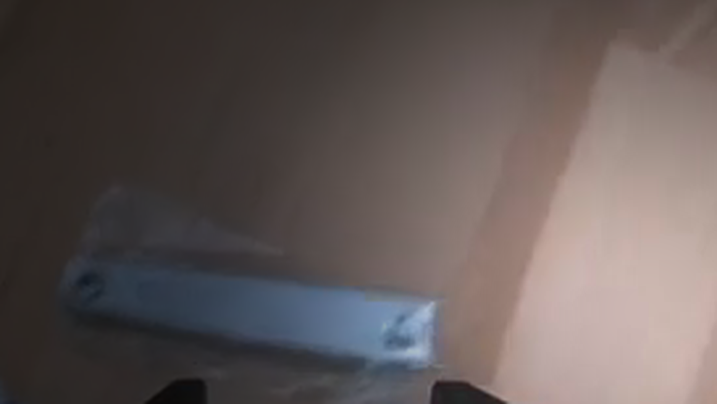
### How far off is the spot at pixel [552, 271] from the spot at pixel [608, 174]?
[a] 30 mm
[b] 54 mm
a

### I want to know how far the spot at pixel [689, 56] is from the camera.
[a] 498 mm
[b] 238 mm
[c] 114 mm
b

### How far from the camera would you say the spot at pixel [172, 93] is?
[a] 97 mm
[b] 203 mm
b

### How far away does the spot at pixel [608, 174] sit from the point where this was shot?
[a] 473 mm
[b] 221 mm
b

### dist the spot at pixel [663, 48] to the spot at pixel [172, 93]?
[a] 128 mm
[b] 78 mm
a

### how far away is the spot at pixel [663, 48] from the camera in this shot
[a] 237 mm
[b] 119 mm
a

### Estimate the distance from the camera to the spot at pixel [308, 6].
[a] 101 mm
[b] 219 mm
b

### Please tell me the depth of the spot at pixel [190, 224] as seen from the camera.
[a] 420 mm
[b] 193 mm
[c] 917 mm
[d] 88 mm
b

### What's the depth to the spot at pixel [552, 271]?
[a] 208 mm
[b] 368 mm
a

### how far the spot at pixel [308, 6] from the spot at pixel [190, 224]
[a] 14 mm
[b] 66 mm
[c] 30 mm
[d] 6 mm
b

